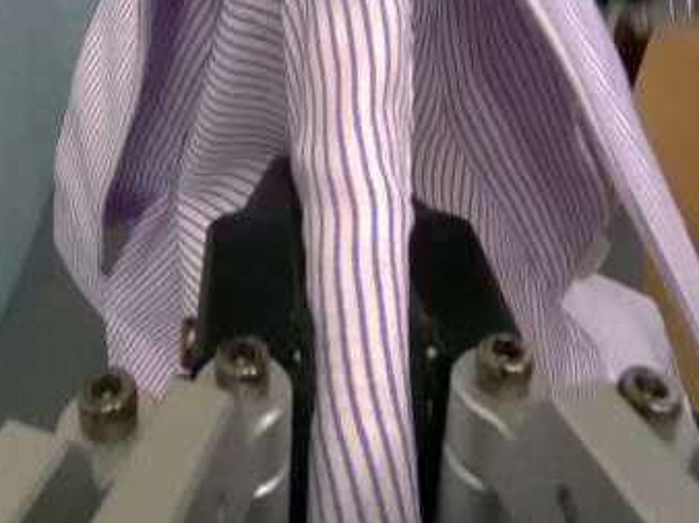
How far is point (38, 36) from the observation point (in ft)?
2.163

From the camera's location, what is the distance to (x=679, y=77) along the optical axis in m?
1.367

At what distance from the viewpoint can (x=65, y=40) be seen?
70.8 cm

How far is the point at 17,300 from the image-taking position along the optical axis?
0.647 m

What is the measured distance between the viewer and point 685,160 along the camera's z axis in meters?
1.268

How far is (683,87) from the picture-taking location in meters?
1.355

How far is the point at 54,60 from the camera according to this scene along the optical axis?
689 mm
